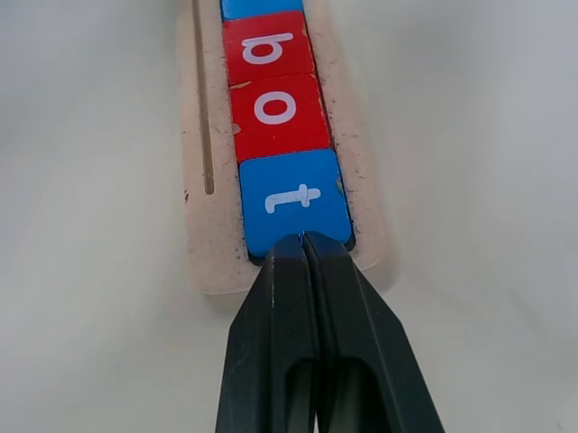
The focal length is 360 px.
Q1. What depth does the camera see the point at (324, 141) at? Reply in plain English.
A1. 113 mm.

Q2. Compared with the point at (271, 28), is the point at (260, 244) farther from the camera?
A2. no

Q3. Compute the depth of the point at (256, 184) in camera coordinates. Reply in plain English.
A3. That's 108 mm.

